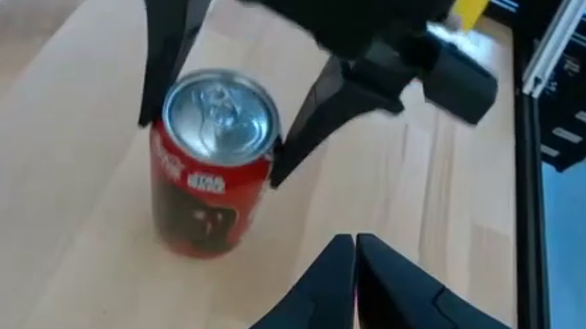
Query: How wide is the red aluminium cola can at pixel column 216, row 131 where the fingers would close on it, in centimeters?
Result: 5.5cm or so.
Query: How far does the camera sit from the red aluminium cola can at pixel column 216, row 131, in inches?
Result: It's 7.7in away.
